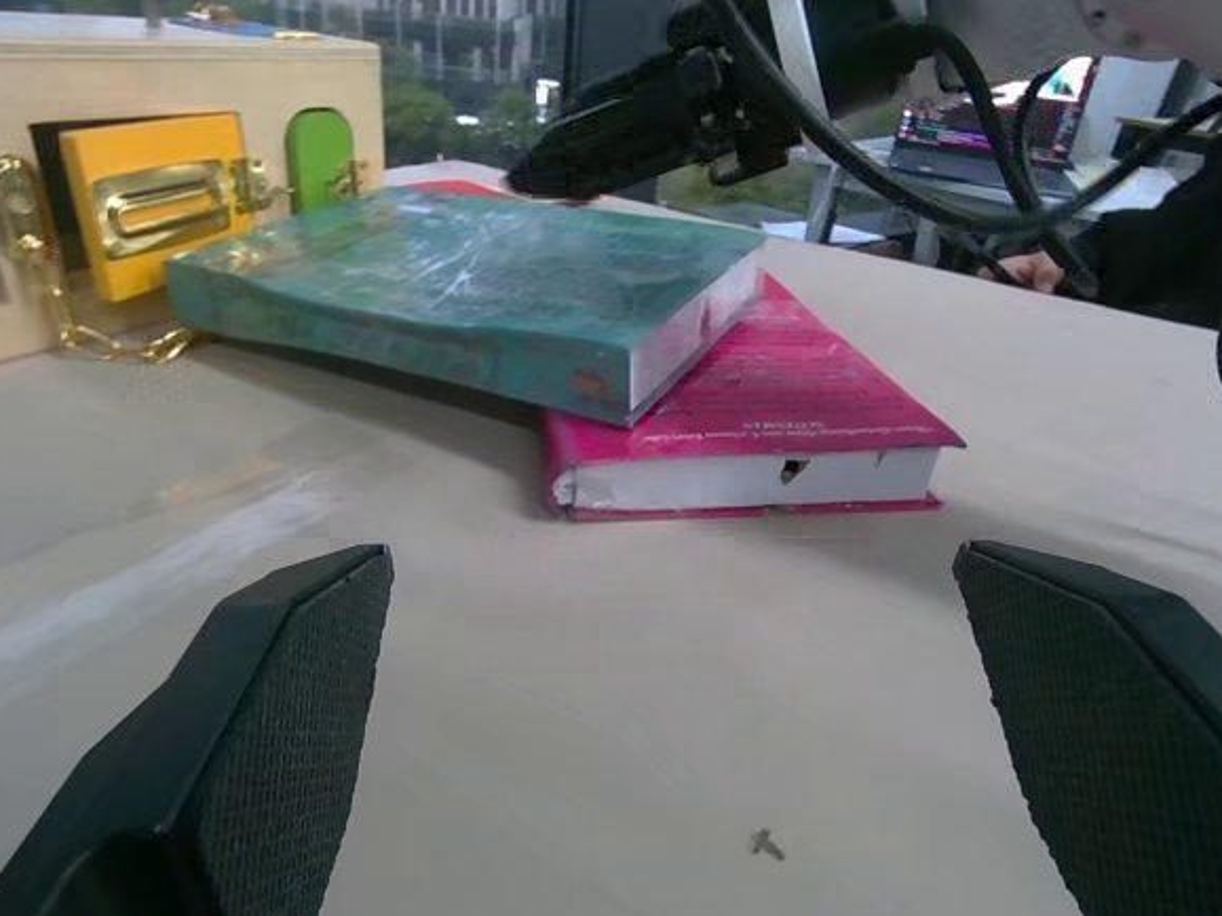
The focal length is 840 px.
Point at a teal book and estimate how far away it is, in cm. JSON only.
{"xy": [568, 309], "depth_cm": 33.3}
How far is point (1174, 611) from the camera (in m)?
0.073
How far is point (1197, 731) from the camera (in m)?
0.063
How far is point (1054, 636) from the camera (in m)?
0.083
